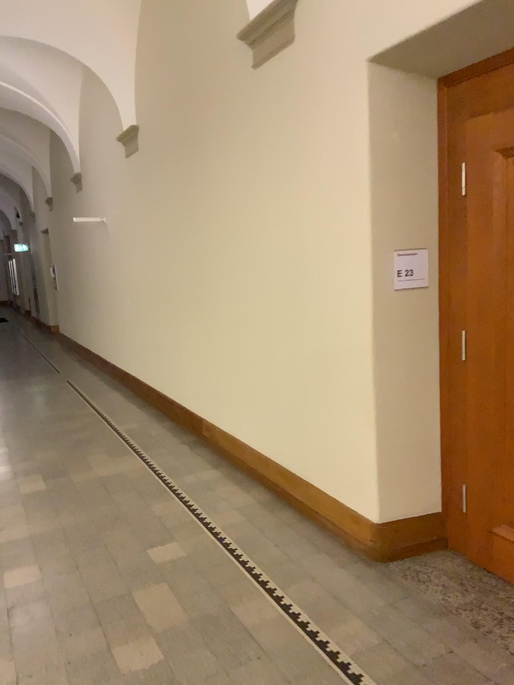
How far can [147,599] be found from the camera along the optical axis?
9.68 feet

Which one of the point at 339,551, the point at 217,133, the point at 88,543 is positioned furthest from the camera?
the point at 217,133

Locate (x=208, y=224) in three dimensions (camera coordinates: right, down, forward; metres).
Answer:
(-0.40, -0.93, 4.81)

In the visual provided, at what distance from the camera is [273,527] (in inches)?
145

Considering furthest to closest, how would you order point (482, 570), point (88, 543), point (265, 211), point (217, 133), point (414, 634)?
point (217, 133) → point (265, 211) → point (88, 543) → point (482, 570) → point (414, 634)

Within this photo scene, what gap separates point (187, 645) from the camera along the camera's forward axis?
8.49ft

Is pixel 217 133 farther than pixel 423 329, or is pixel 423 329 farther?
pixel 217 133

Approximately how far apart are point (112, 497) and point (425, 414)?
2.38 metres

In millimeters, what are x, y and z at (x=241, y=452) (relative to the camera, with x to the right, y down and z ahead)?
(-123, 965, 4668)

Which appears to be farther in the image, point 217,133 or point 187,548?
point 217,133

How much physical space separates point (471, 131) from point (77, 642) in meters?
3.10

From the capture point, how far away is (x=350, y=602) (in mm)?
2844

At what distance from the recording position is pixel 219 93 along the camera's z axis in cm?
443

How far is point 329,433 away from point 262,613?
1.14m

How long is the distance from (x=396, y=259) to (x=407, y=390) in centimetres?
73

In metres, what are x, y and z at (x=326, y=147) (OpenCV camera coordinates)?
(0.40, -1.06, 3.21)

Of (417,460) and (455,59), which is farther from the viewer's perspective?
(417,460)

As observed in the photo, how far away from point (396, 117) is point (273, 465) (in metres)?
2.53

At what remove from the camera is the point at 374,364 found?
10.1 feet

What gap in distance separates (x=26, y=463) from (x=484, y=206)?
163 inches

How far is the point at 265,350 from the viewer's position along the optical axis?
4.18 meters

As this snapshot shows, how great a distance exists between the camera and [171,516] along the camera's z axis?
153 inches

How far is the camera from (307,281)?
356cm
